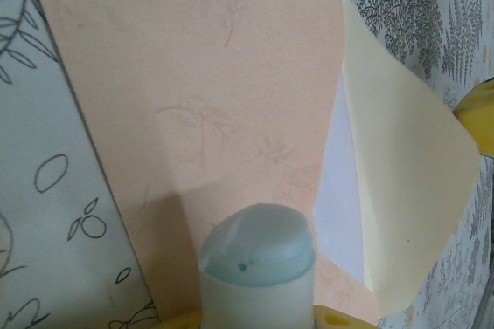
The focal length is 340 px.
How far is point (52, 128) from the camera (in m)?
0.064
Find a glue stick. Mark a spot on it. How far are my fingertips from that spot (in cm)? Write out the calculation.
Where the fingertips would meet: at (256, 326), depth: about 9.4 cm
Glue stick: at (258, 256), depth: about 5.7 cm
Forward = object depth - fingertip depth = 5.7 - 9.4 = -3.7 cm
Right of the fingertips: about 0.0 cm
Down from the fingertips: about -2.5 cm
Distance = sqrt(forward^2 + right^2 + down^2) = sqrt((-3.7)^2 + 0.0^2 + (-2.5)^2) = 4.5 cm
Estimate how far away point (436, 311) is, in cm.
30.5
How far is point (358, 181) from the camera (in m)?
0.158
